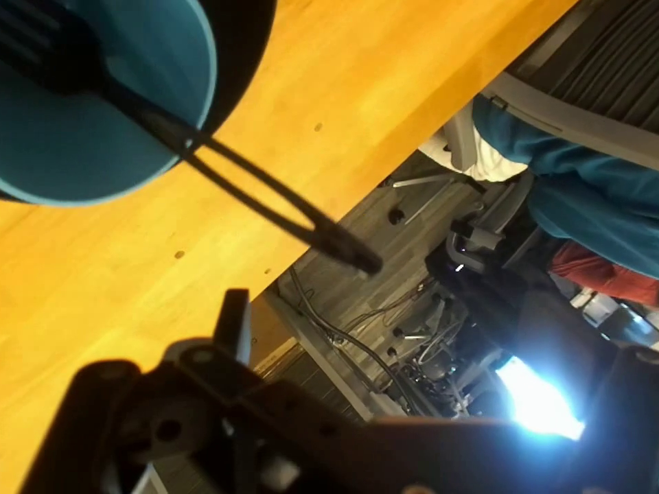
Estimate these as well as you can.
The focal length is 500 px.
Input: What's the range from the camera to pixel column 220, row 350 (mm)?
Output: 115 mm
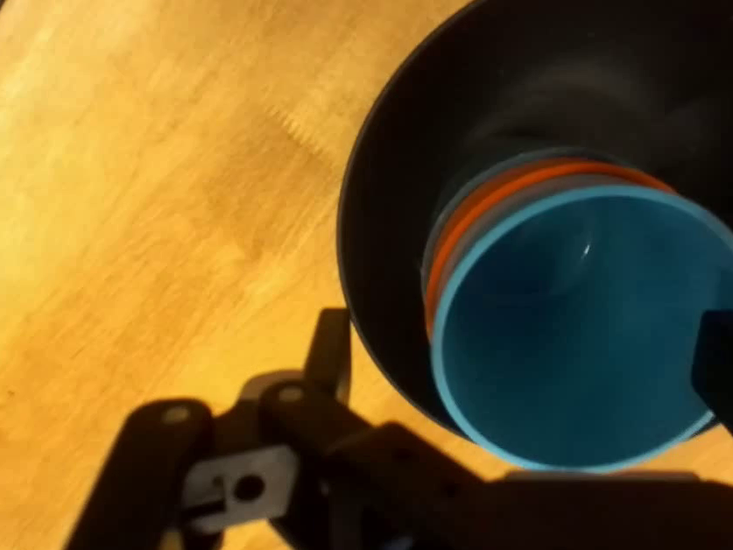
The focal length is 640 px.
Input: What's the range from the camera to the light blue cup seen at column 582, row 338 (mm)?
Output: 217 mm
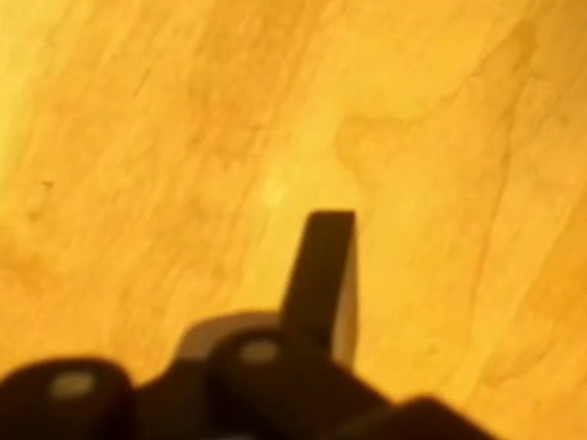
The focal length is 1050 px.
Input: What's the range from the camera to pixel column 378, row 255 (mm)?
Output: 304 mm
